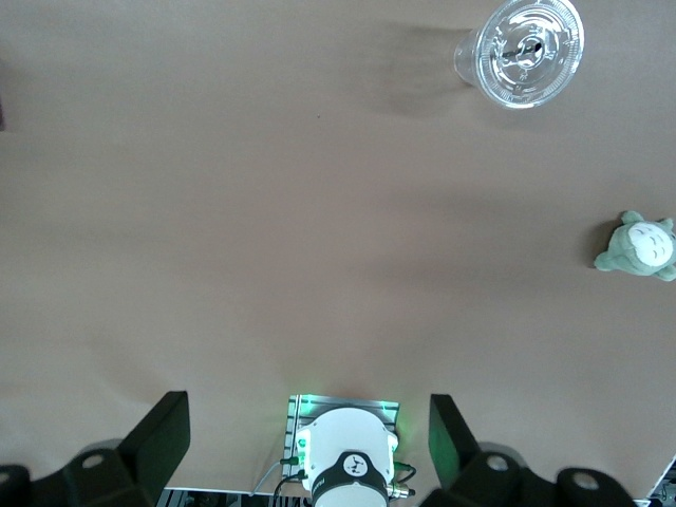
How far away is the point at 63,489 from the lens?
9.8cm

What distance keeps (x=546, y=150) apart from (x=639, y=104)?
126 mm

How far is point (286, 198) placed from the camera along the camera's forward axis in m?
0.566

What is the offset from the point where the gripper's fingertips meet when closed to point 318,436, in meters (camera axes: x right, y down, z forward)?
(-0.027, 0.247, 0.523)

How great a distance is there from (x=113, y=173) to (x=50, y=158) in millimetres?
81

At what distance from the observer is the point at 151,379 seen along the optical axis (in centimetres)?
68.9

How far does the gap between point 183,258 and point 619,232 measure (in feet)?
2.053

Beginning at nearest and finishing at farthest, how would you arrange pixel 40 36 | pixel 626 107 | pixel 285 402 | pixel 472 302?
pixel 40 36 < pixel 626 107 < pixel 472 302 < pixel 285 402

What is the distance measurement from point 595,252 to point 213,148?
57.3 centimetres

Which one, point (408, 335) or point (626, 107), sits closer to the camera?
point (626, 107)

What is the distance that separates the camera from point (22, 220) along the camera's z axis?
1.866 feet

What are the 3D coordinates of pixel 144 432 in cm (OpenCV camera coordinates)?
(-5.8, 5.3, 12.0)

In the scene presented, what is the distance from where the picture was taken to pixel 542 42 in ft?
1.180

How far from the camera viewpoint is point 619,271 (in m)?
0.627

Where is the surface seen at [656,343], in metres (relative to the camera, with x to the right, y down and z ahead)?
(0.535, 0.150, 0.685)

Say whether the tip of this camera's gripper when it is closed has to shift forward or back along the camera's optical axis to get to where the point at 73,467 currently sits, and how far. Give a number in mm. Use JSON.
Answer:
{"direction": "back", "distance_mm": 61}

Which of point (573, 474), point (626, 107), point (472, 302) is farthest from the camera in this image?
point (472, 302)

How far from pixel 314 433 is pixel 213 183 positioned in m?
0.445

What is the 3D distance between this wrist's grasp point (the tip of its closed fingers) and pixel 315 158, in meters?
0.426

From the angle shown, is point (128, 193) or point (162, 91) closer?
point (162, 91)

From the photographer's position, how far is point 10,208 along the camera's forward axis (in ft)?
1.841

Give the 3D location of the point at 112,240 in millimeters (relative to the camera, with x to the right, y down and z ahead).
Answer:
(-328, -21, 584)

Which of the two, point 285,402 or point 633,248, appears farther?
point 285,402

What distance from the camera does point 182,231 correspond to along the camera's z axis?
582mm

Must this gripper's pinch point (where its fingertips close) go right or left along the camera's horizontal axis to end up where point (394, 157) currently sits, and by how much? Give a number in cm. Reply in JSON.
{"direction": "right", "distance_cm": 8.3}

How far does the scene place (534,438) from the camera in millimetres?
768

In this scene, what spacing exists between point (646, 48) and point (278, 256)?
545 mm
